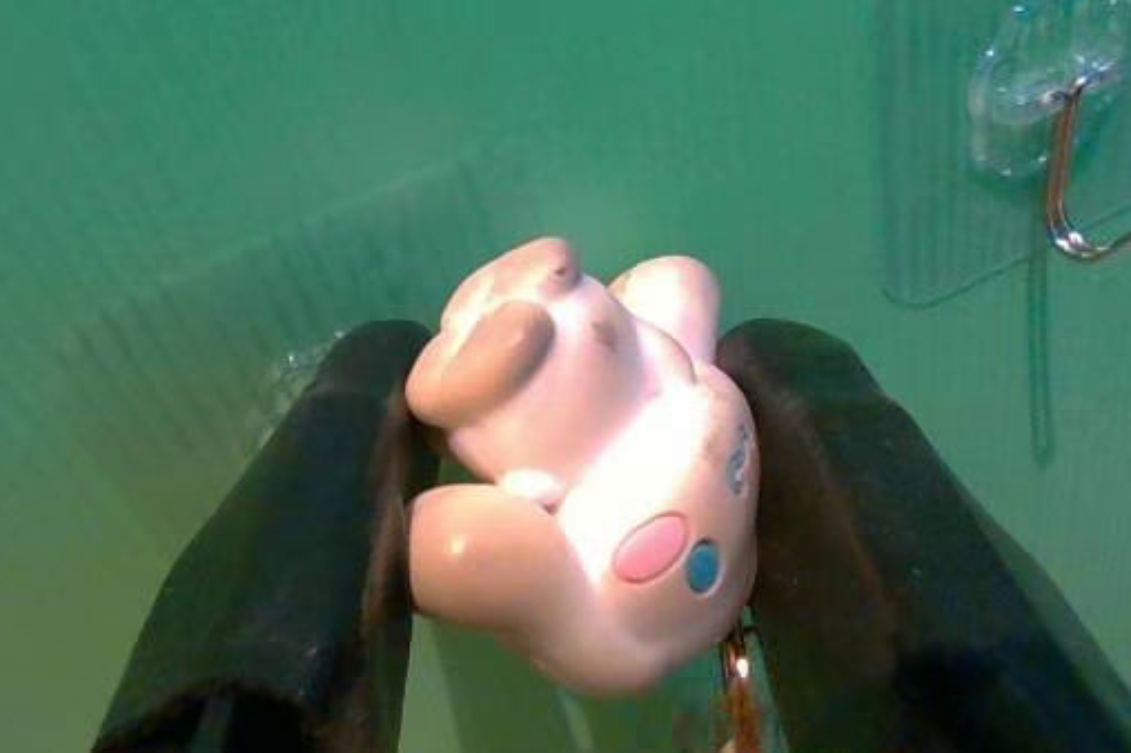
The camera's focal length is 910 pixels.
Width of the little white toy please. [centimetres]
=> Around 2.5 cm, I'd say.
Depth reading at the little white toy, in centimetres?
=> Estimated at 7.4 cm.
